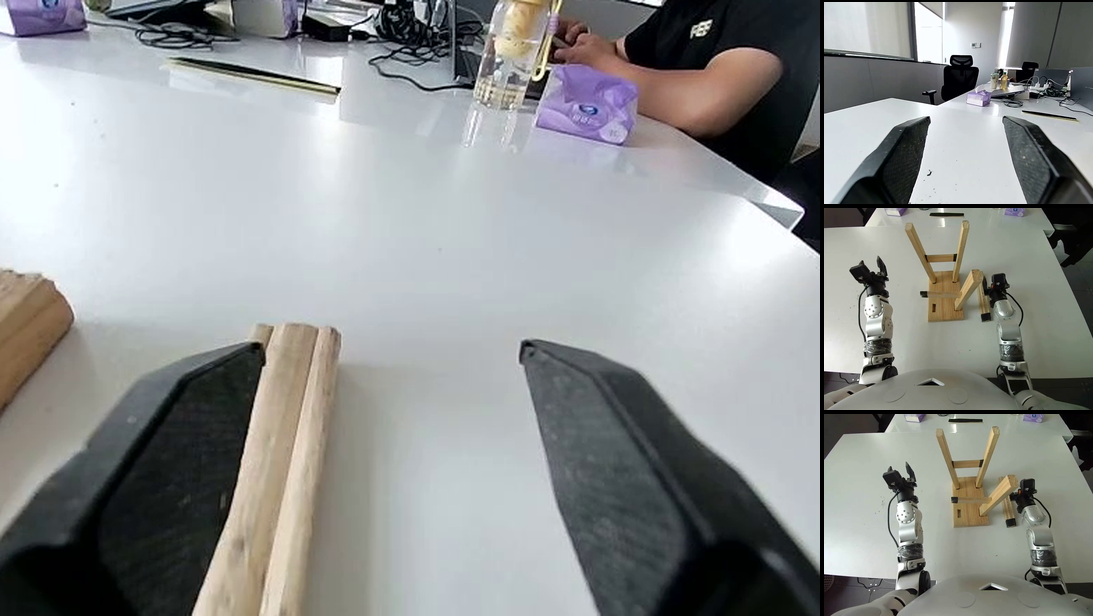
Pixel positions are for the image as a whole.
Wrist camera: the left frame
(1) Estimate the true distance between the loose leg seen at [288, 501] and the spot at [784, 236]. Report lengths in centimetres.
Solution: 49 cm
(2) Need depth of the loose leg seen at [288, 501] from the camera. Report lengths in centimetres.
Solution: 12 cm
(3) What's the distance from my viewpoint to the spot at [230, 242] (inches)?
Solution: 9 in
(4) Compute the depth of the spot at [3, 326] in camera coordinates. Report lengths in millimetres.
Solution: 140 mm
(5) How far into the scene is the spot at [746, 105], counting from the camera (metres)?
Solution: 0.68 m
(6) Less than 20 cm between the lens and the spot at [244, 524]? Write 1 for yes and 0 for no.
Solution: 1
